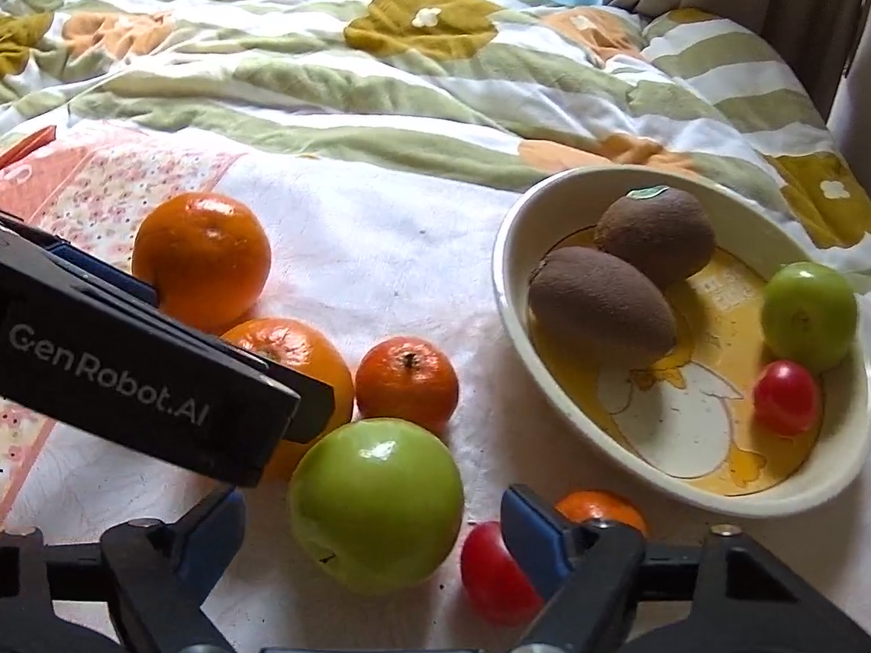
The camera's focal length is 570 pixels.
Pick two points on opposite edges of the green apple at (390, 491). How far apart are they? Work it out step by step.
True size ~ 4.0 cm
Edges: (319, 563), (440, 441)
Size in pixels = sqrt((440 - 319)**2 + (563 - 441)**2) = 172 px
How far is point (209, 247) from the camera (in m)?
0.221
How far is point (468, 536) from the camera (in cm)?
17.8
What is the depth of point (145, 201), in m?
0.314
